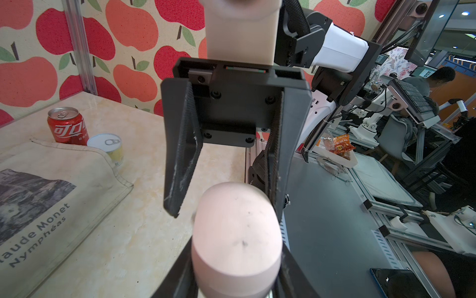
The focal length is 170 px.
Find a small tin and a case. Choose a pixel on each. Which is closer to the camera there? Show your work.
Small tin: at (108, 147), depth ≈ 43.8 cm
Case: at (236, 232), depth ≈ 7.0 cm
Comparison: 7.0 < 43.8
Answer: case
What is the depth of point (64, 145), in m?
0.41
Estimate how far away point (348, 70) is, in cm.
31.8
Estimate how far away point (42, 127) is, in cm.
49.7
